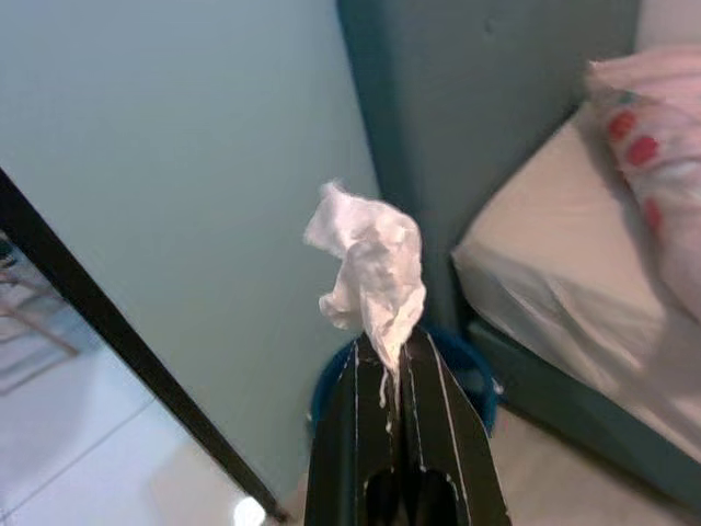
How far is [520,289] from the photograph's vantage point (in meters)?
0.68

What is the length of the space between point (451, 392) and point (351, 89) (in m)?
0.59

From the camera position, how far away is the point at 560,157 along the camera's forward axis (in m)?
0.84

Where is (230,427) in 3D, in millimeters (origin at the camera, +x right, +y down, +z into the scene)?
(-193, 259, 699)

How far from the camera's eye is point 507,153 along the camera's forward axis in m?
0.82

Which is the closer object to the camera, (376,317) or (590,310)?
(376,317)

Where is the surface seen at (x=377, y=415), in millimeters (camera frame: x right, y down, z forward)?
(4, 25, 74)

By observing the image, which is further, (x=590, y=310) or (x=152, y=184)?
(x=590, y=310)

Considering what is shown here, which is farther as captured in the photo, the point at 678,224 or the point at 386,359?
the point at 678,224

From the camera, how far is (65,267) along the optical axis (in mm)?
448

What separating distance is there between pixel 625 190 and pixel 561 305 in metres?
0.25

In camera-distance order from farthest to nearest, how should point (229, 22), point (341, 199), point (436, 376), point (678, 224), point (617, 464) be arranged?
point (617, 464), point (678, 224), point (229, 22), point (341, 199), point (436, 376)

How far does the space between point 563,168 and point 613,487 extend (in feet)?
1.93

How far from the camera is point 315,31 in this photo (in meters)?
0.54

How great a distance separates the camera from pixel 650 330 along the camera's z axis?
550 millimetres

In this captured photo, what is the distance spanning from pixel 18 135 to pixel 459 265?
613 millimetres

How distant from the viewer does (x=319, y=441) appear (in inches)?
2.89

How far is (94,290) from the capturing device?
1.561ft

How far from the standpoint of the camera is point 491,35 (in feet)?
2.18

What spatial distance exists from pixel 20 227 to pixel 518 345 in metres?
0.71

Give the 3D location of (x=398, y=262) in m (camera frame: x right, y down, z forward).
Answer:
(0.009, 0.000, 0.094)

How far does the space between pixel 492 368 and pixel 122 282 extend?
0.67 meters

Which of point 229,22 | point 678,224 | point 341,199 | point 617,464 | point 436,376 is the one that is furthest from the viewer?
point 617,464
